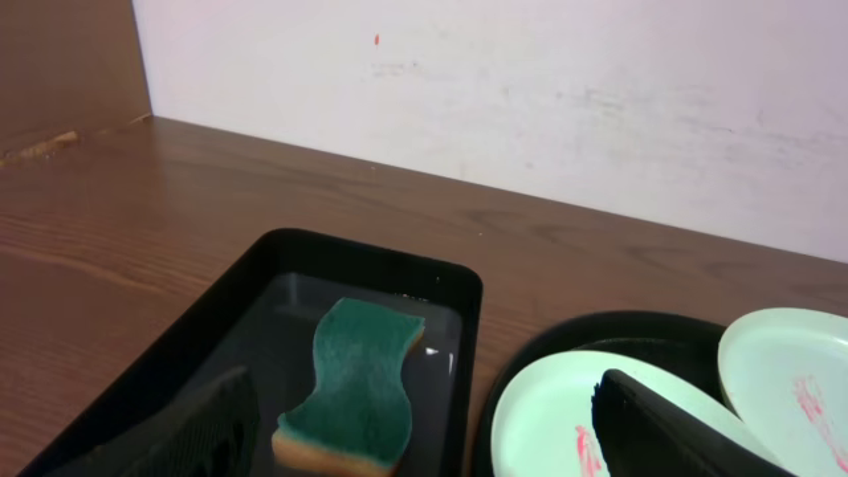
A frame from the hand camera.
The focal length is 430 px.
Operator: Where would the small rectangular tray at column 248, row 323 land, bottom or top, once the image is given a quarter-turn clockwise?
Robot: top
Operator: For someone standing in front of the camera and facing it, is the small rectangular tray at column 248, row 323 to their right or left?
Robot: right
